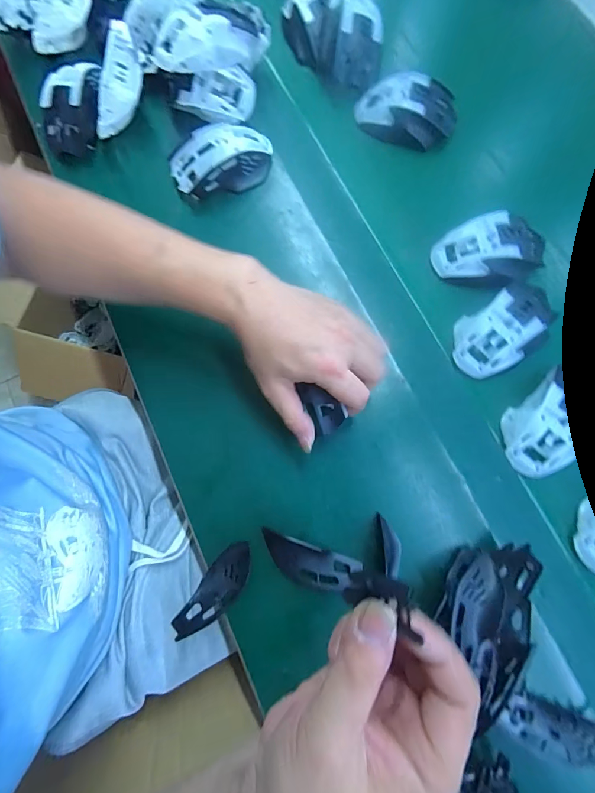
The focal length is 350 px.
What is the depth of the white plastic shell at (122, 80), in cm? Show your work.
Opposite edges: (123, 21), (104, 140)
Actual size ≈ 13.2 cm
Size in pixels = √((123 − 104)² + (140 − 21)²) = 121 px
Depth = focal length × actual size / size in pixels = 350 × 13.2 / 121 = 38.2 cm
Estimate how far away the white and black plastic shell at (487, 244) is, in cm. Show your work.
Opposite edges: (432, 269), (538, 234)
Actual size ≈ 11.8 cm
Size in pixels = √((538 − 432)² + (269 − 234)²) = 112 px
Depth = focal length × actual size / size in pixels = 350 × 11.8 / 112 = 36.9 cm
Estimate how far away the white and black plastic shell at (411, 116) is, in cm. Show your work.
Opposite edges: (353, 113), (455, 113)
Actual size ≈ 12.2 cm
Size in pixels = 455 − 353 = 102 px
Depth = focal length × actual size / size in pixels = 350 × 12.2 / 102 = 41.9 cm
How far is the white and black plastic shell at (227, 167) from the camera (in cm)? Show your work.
Opposite edges: (169, 162), (272, 162)
Actual size ≈ 11.6 cm
Size in pixels = 272 − 169 = 103 px
Depth = focal length × actual size / size in pixels = 350 × 11.6 / 103 = 39.4 cm
